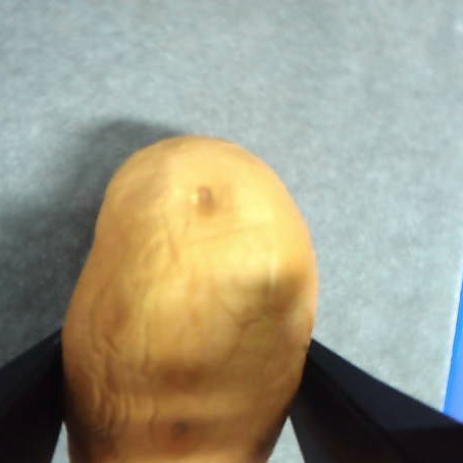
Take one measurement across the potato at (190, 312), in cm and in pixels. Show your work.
Real size ≈ 5.1 cm
Endpoints: (67, 312), (315, 312)
Size in pixels = 315 - 67 = 248 px
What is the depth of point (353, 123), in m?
0.143
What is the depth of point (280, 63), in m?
0.136
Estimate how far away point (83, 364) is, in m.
0.090
